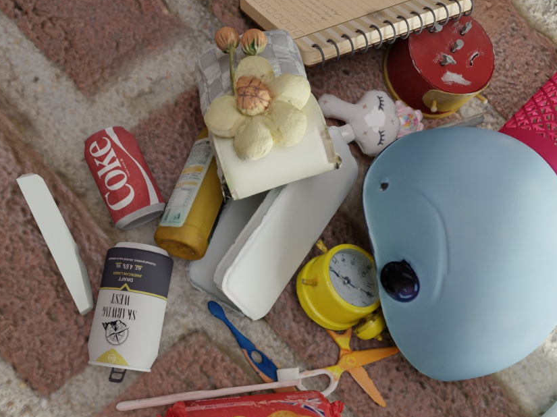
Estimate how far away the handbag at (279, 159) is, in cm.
57.8
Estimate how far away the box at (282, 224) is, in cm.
66.0
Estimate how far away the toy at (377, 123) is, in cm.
70.6
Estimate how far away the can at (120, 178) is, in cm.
61.9
